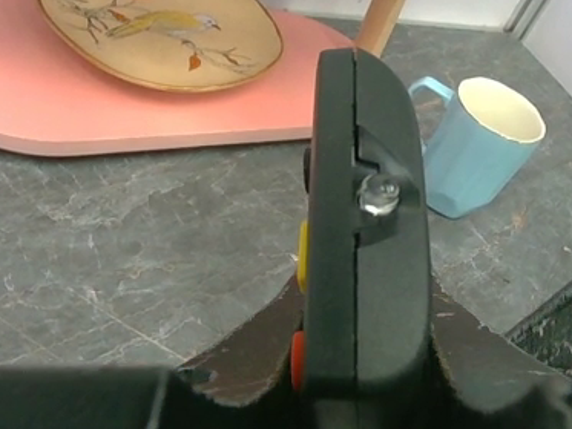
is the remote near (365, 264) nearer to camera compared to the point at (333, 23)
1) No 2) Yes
2)
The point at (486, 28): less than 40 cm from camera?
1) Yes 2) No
2)
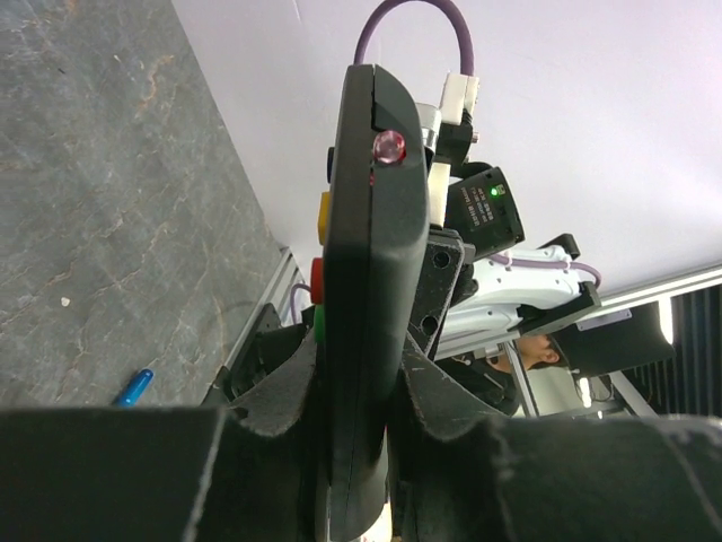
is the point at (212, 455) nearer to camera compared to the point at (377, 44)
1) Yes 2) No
1)
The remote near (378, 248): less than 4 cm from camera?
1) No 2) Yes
1)
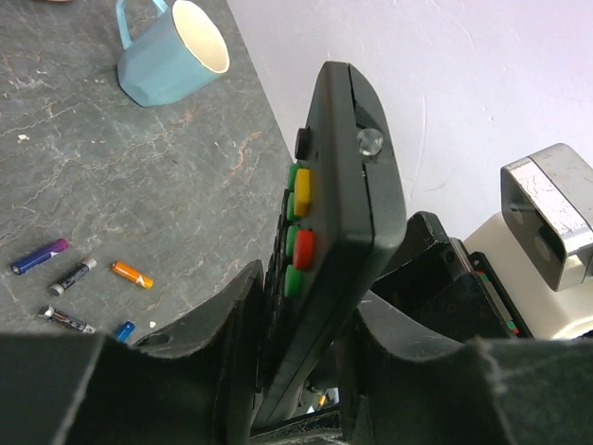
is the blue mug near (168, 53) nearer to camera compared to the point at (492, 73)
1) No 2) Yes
2)
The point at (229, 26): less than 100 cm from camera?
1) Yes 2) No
1)
